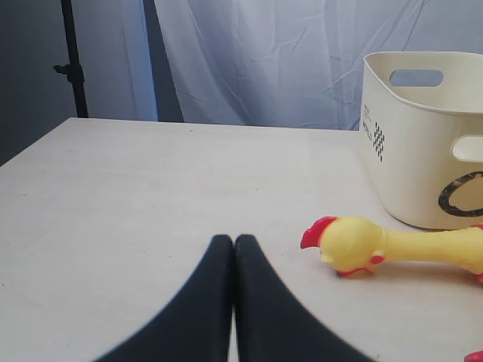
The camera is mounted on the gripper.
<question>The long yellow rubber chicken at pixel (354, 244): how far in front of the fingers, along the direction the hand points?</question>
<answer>around 20.0 centimeters</answer>
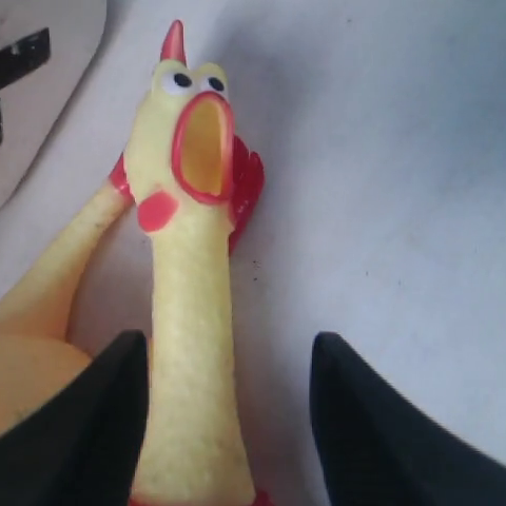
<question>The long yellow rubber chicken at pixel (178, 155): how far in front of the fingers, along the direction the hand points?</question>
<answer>around 5.6 centimeters</answer>
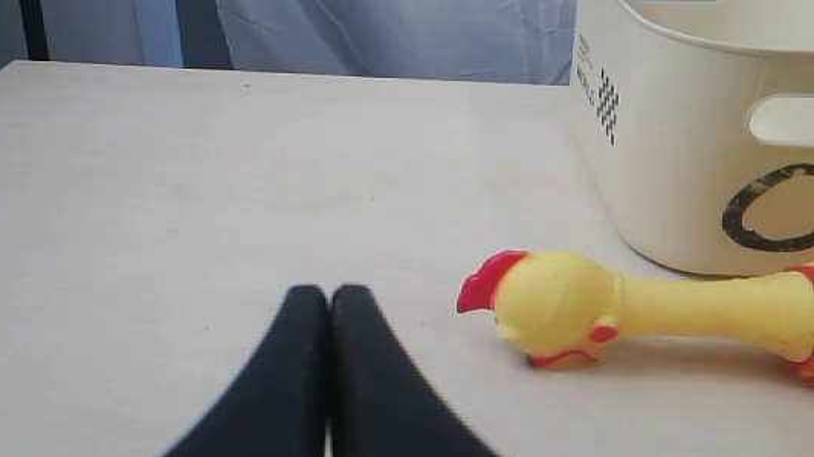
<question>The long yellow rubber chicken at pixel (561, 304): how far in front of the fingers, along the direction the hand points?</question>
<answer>around 20.0 centimeters</answer>
